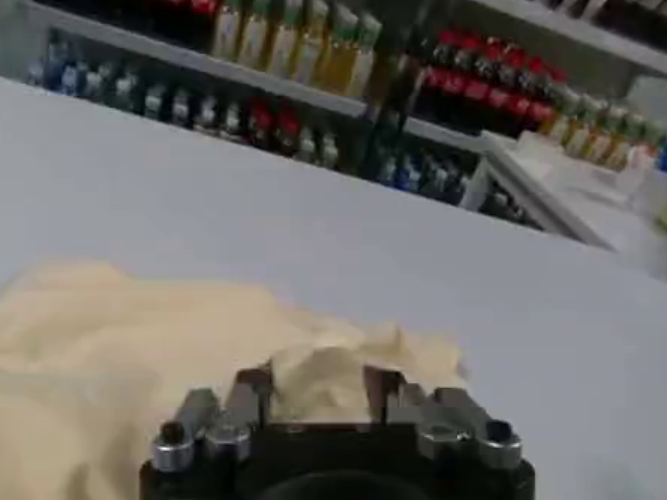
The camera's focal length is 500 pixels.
- With point (361, 207) as zero, what's the depth of point (564, 252)?
- 11.6 cm
- Report the point-to-point distance between point (556, 21) and point (564, 252).
- 92.5 cm
- Let me know how far beyond point (171, 35) point (483, 12) sits along the viewing direction.
- 30.8 cm
- How far does point (8, 84) lie from the point of view of this shot?
- 52.2 cm
- how far away is point (35, 219) from the camera in this shot
- 34.1 cm
- Quick sanity check: point (556, 21) more than 90 cm out from the camera?
- Yes
